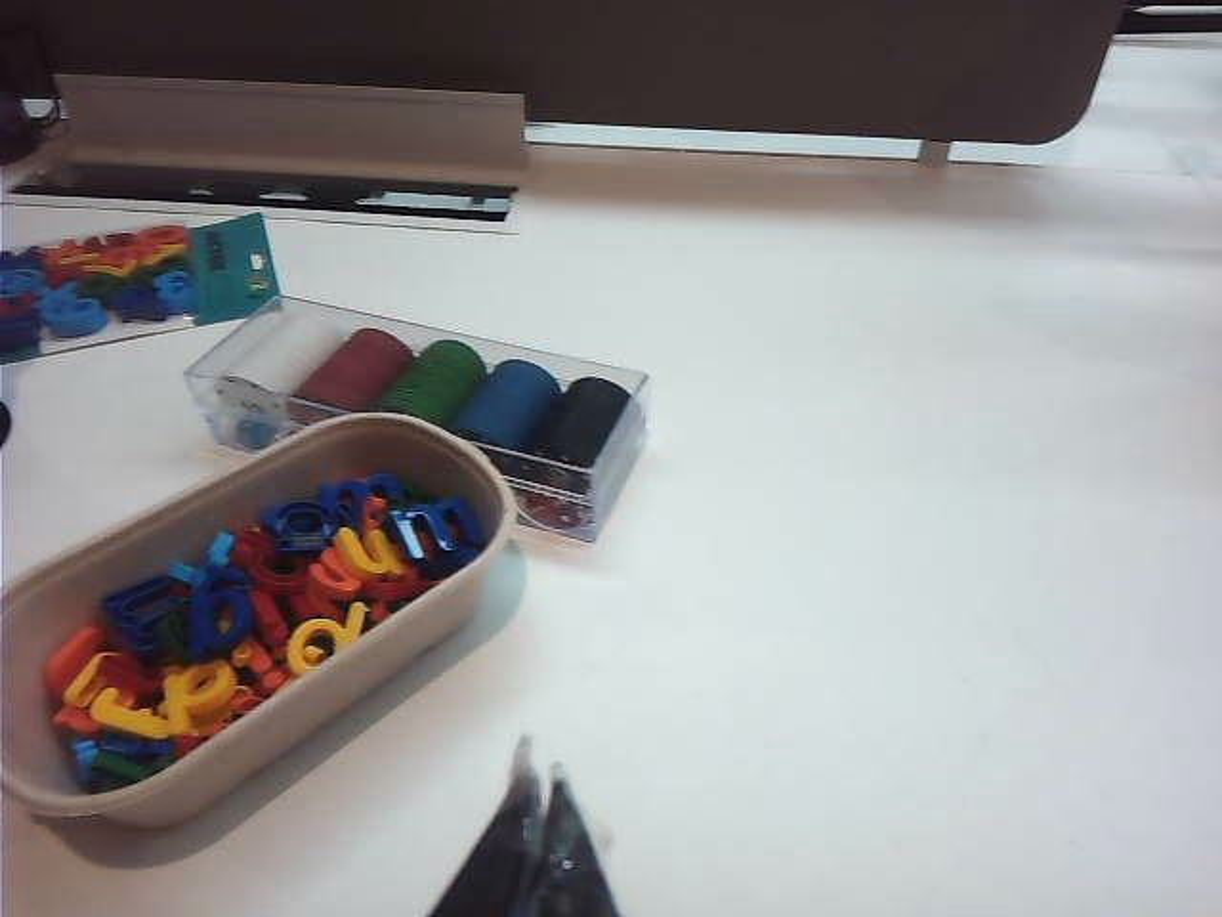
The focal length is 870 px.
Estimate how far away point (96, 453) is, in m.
0.427
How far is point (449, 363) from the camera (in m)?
0.422
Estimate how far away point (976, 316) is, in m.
0.525
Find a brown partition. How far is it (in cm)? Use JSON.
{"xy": [571, 56], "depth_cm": 65.5}
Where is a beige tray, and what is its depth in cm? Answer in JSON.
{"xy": [428, 631], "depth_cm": 31.8}
